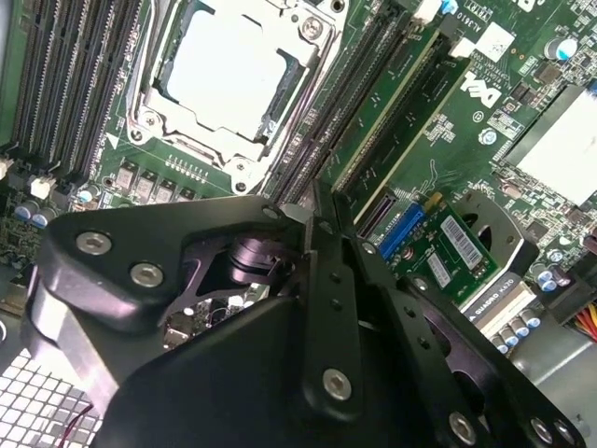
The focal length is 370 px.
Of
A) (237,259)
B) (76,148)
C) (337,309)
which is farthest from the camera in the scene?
(76,148)

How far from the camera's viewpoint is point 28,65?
16.2cm

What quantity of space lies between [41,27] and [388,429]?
19.4 cm

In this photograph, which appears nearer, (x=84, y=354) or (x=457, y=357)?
(x=84, y=354)

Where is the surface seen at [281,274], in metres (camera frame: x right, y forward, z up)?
(-0.005, 0.118, -0.017)

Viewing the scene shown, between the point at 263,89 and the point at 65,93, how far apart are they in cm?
9.3

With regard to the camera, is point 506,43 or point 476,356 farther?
point 506,43

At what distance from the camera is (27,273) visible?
0.680 ft

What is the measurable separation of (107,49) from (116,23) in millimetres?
12

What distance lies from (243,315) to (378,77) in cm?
12.7

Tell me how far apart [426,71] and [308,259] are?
0.106 meters

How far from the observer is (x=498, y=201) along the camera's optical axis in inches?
7.69

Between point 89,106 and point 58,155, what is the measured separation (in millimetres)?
30

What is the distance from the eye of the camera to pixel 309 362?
2.64 inches

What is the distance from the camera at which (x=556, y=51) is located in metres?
0.152

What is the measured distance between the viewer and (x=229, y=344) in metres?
0.071

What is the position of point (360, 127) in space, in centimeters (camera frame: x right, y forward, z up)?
(2.8, 16.5, 4.2)

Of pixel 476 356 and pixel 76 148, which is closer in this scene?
pixel 476 356

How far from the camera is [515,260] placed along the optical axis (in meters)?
0.131

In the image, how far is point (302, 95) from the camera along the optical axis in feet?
0.546

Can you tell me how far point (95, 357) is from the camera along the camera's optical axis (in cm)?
6.3

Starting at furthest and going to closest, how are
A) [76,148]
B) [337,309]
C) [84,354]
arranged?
1. [76,148]
2. [337,309]
3. [84,354]

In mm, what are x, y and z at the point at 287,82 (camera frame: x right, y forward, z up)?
(-4, 162, 61)
